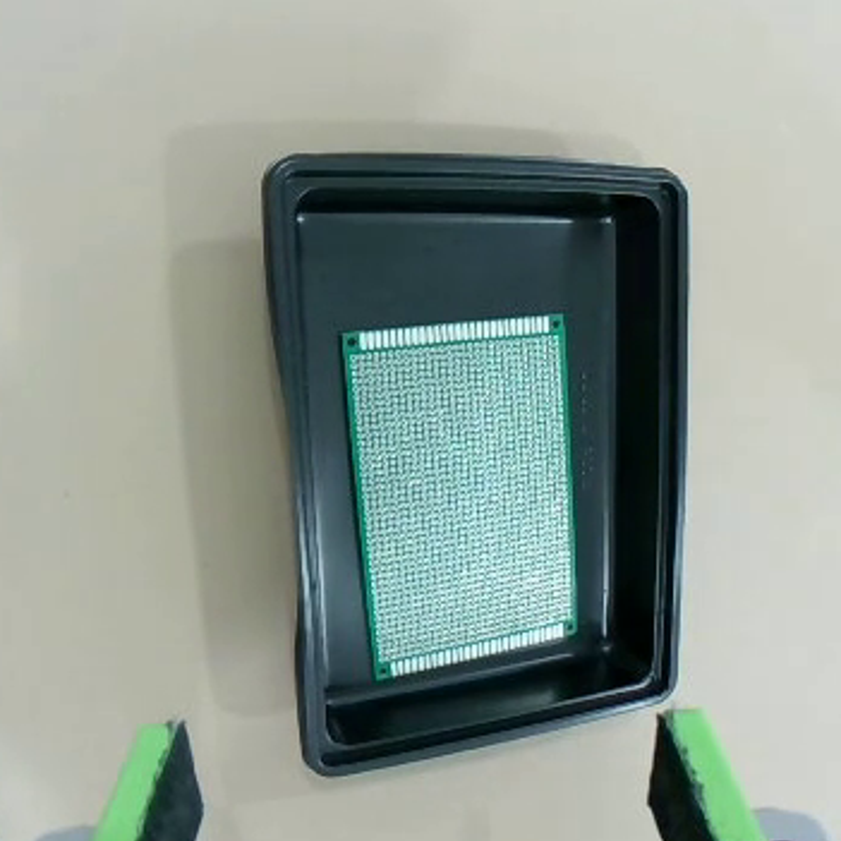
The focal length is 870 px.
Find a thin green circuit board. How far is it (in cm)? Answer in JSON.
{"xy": [458, 406], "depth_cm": 28.8}
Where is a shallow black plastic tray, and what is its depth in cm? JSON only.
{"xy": [379, 240], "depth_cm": 27.0}
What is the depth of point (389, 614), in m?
0.292
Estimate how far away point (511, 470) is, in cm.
29.9
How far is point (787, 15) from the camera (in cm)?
31.5
